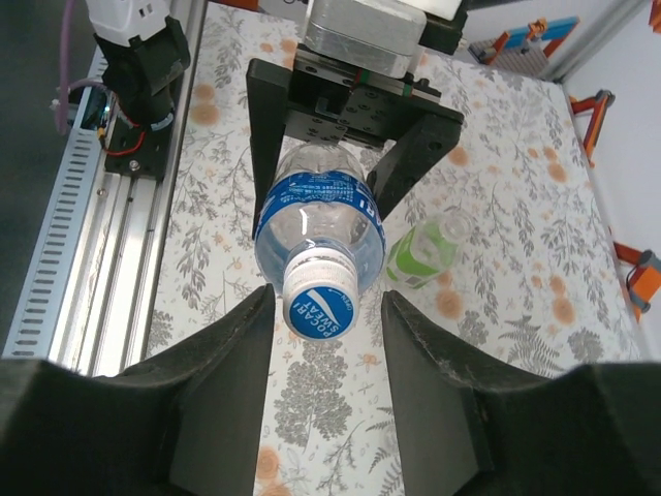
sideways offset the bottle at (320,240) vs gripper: 0.3 centimeters left
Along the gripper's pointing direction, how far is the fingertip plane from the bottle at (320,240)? approx. 3.3 centimeters
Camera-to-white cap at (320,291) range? approx. 14.8 centimeters
